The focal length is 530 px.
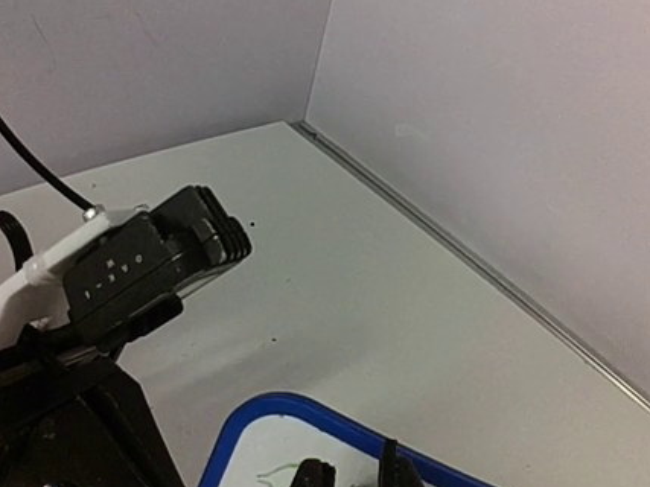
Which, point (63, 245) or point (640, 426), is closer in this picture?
point (63, 245)

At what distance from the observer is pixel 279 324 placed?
42.7 centimetres

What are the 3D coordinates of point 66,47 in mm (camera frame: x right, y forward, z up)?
(-249, 436, 183)

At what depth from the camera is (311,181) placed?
58.9 centimetres

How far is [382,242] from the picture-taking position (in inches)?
20.99

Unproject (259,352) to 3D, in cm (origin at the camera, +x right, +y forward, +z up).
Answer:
(-5.1, 40.2, -8.5)

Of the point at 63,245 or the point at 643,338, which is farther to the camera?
the point at 643,338

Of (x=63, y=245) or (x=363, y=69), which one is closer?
(x=63, y=245)

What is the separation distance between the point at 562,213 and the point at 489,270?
111 millimetres

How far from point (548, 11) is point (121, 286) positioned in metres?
0.44

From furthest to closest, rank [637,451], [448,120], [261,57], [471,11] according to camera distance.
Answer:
1. [261,57]
2. [448,120]
3. [471,11]
4. [637,451]

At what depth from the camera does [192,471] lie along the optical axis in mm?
316

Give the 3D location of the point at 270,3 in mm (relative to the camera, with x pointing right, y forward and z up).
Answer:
(-65, 556, 273)

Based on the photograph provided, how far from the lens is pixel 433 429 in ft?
1.24

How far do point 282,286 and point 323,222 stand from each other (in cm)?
10.5

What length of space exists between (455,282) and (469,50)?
23.5cm

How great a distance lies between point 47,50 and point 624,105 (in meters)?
0.53

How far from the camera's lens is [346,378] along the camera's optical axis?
0.40 metres

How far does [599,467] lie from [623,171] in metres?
0.26

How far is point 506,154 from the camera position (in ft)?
1.64

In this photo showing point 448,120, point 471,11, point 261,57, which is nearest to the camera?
point 471,11

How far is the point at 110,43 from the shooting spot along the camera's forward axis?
46.4 centimetres

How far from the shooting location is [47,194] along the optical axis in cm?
47.6
